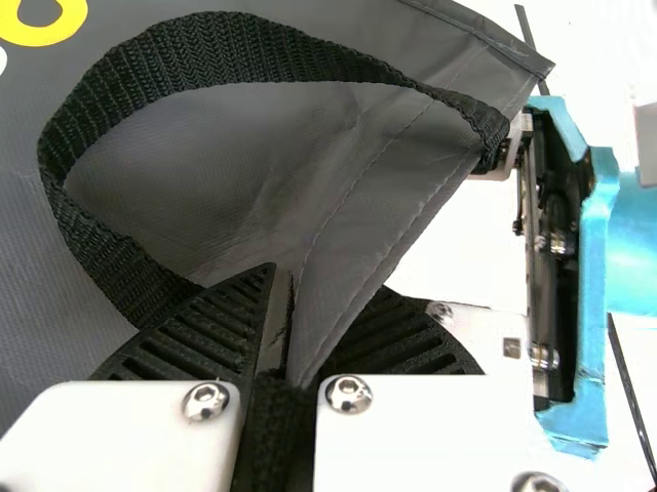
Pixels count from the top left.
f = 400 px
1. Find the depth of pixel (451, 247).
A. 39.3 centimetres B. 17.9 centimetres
A
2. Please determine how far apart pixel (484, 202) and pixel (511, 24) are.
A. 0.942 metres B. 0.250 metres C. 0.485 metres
B
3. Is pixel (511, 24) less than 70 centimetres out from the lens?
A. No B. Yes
B
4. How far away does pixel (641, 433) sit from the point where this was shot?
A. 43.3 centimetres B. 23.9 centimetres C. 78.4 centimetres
A
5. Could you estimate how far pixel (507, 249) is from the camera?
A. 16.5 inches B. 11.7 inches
A
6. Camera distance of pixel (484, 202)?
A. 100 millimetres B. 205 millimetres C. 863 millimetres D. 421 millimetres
D
